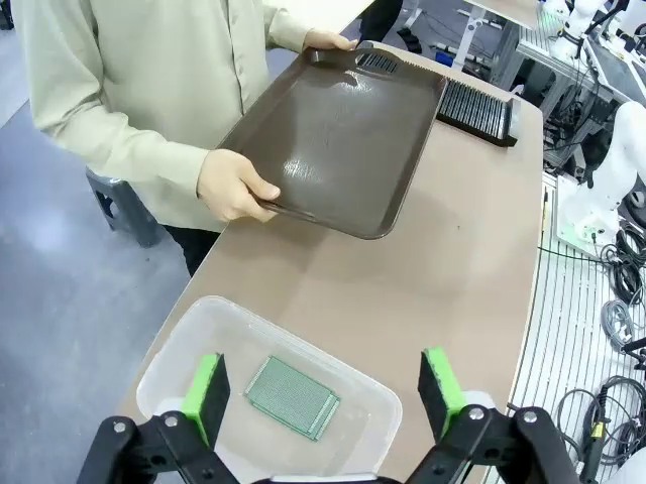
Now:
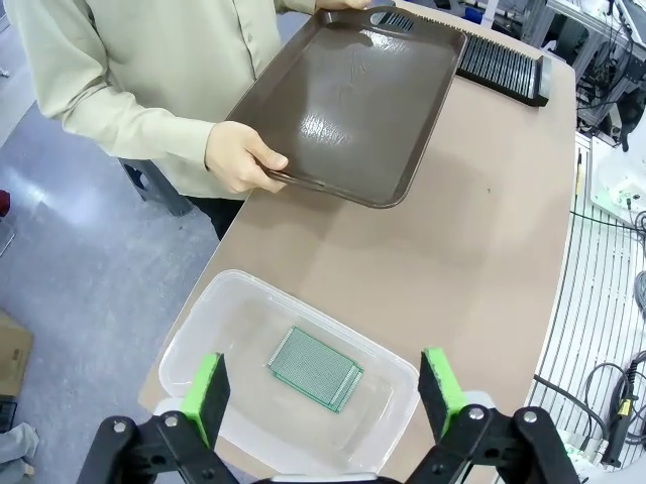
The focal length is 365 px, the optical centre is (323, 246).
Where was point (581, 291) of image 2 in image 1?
[549, 322]
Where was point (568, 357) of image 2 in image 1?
[539, 385]
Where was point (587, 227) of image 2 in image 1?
[554, 261]
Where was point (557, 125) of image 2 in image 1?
[525, 165]
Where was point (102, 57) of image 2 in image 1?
[99, 74]
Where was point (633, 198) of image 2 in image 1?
[598, 232]
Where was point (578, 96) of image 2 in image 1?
[544, 138]
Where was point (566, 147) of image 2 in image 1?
[534, 186]
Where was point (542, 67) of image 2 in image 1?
[512, 109]
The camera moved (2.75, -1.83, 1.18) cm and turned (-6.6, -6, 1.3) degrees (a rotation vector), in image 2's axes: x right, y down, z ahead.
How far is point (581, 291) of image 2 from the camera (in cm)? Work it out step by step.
In image 1: (549, 322)
Lens distortion: too large to triangulate
Estimated depth ≈ 69.6 cm
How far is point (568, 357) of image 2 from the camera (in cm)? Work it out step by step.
In image 1: (539, 385)
Lens distortion: too large to triangulate
Estimated depth ≈ 64.4 cm
